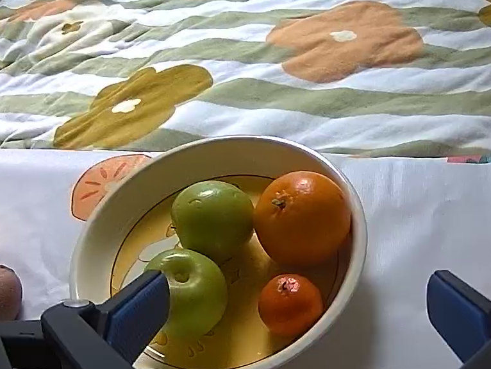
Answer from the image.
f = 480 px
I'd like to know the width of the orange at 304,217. About 5.8 cm.
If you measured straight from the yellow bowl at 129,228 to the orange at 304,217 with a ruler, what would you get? My estimate is 15.0 cm.
